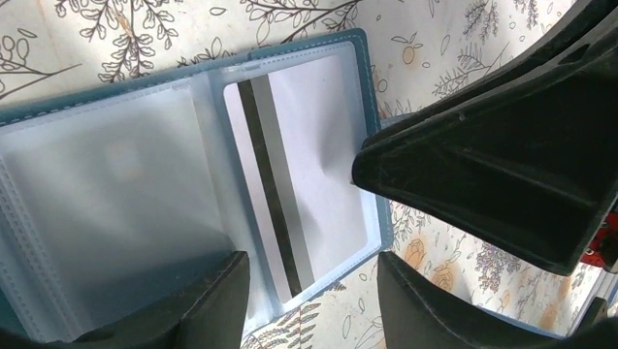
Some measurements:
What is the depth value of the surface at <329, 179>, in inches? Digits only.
6.8
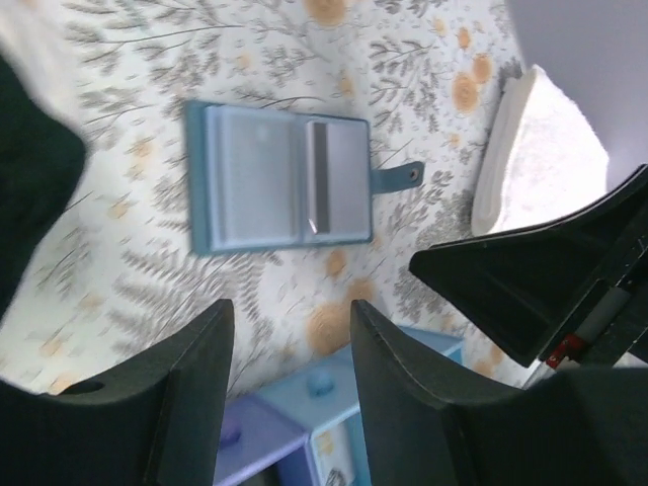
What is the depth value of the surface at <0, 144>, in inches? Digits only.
6.2
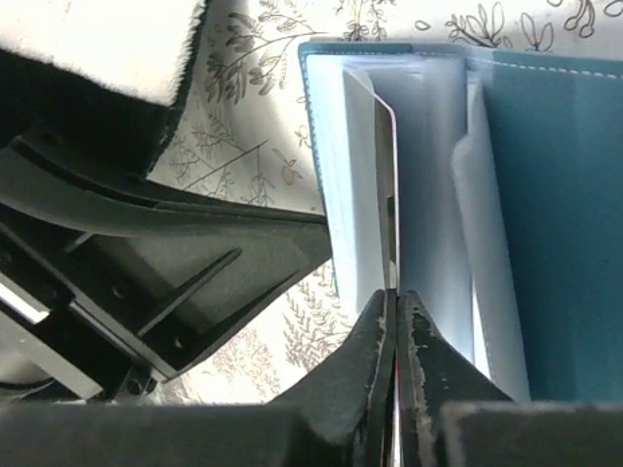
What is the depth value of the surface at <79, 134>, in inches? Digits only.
9.9
